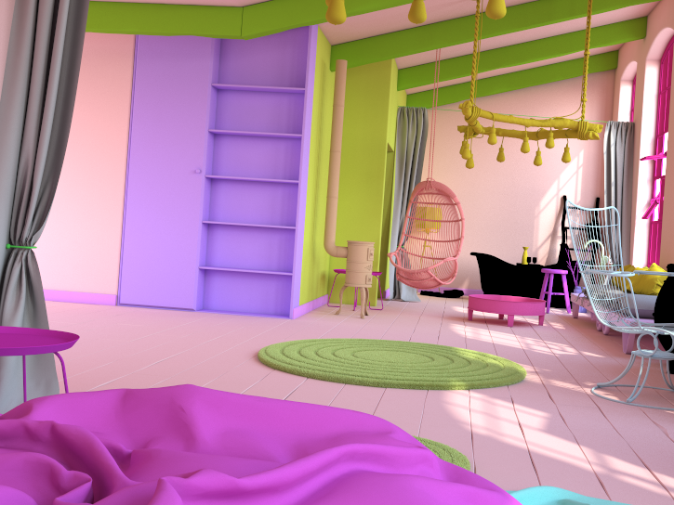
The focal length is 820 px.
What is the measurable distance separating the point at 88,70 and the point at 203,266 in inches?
93.9

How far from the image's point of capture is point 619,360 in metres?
6.82

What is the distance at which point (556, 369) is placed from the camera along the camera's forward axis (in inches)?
240

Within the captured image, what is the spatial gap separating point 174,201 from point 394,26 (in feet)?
10.3

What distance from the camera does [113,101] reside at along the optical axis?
8622 millimetres

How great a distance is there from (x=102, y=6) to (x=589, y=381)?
551 centimetres

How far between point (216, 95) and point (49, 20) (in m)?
4.83

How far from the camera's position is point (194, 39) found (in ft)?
27.8

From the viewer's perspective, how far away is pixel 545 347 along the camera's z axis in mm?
7381

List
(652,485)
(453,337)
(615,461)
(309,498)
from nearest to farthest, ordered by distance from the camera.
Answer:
1. (309,498)
2. (652,485)
3. (615,461)
4. (453,337)

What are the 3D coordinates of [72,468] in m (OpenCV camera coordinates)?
(-0.56, 0.46, 1.81)

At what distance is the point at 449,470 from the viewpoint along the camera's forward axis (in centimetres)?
229

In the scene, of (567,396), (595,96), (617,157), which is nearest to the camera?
(567,396)

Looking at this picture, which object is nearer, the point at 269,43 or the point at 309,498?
the point at 309,498

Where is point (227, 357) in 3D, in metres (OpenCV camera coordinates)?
(-0.75, 0.73, 5.76)

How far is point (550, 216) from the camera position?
13.3m

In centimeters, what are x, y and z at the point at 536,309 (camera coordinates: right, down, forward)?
(221, 63, 906)

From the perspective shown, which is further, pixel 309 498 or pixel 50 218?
pixel 50 218

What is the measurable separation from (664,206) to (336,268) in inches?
159

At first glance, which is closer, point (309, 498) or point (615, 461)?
point (309, 498)

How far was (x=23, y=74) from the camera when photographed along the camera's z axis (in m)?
3.86

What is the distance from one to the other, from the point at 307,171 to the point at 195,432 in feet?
21.9

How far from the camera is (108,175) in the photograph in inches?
340
